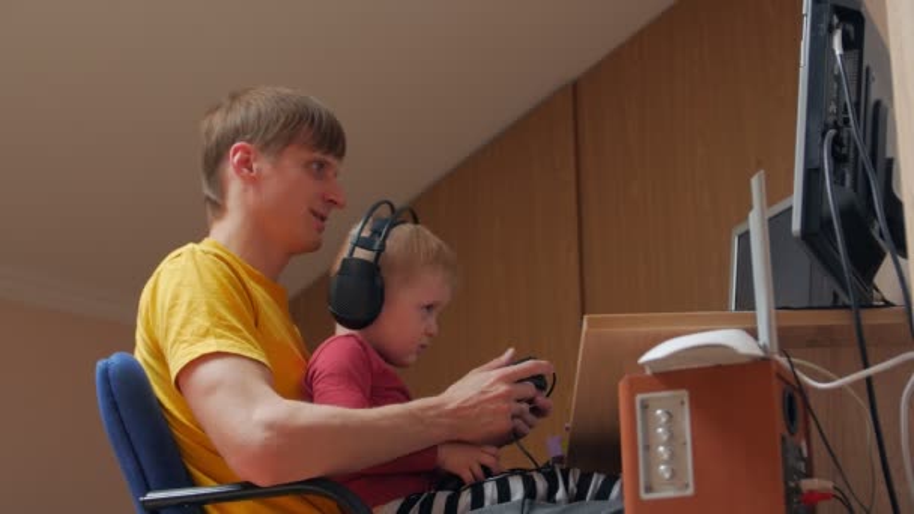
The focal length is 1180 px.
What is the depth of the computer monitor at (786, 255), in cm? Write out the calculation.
Opposite edges: (730, 304), (846, 304)
Real size ≈ 19.9 cm
Size in the image = 846 - 730 = 116 px
Depth = focal length * real size / size in the image = 1180 * 19.9 / 116 = 202.4 cm
